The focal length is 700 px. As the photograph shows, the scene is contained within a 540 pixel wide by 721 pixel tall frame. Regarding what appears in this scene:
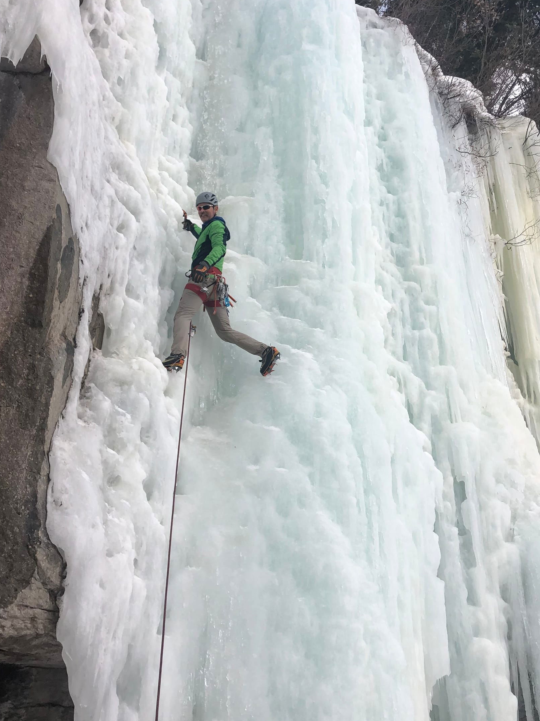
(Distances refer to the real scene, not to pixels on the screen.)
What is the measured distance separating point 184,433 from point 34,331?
3.65ft

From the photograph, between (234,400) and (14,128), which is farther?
(234,400)

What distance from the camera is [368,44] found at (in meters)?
5.89

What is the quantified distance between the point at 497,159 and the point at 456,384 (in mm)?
3211

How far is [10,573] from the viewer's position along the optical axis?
2.62 m

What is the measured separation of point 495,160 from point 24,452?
5.90m

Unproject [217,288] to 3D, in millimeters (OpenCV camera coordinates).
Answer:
(-288, -395, 3817)

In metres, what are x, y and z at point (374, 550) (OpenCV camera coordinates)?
(0.54, 0.98, 3.65)

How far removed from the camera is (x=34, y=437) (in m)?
2.75

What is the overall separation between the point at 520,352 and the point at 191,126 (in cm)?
373

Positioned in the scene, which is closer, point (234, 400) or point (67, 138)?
point (67, 138)

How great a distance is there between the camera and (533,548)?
4.82 metres

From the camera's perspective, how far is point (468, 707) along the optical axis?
409 cm

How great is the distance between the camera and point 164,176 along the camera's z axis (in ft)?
13.7

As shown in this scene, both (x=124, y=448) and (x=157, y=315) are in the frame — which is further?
(x=157, y=315)

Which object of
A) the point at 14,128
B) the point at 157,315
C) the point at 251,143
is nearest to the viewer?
the point at 14,128

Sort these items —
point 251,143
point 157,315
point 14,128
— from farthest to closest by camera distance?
point 251,143 → point 157,315 → point 14,128

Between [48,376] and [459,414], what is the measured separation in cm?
309

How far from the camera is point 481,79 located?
28.0 feet

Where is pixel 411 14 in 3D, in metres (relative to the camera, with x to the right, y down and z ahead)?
(1.69, -4.13, 8.33)

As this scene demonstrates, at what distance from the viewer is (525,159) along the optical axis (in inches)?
293

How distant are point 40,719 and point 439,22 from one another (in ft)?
29.8

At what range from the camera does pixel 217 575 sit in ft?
10.7
